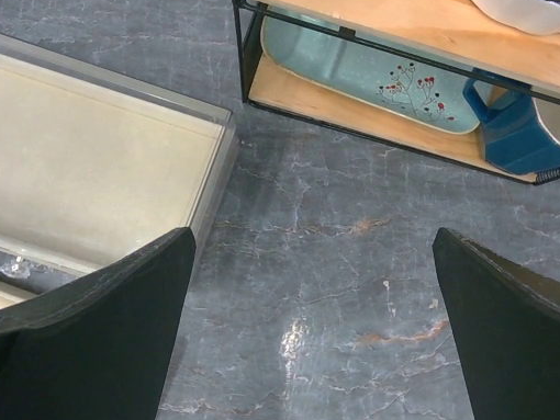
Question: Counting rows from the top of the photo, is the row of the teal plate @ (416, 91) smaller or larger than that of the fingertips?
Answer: The row number is smaller for the teal plate @ (416, 91).

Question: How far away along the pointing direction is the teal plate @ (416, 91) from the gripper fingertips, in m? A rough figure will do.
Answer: Approx. 0.24 m.

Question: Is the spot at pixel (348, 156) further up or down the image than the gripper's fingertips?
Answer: In the image, the spot at pixel (348, 156) appears further up.

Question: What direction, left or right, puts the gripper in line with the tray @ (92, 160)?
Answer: For the tray @ (92, 160), it's left.

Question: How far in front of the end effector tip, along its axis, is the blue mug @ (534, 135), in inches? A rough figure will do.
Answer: 6 in forward.

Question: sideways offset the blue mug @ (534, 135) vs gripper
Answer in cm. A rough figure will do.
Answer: My estimate is 16 cm to the right.

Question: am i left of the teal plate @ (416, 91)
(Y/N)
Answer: Y

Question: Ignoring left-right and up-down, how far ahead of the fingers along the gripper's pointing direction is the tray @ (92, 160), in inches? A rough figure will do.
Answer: The tray @ (92, 160): 6 in.

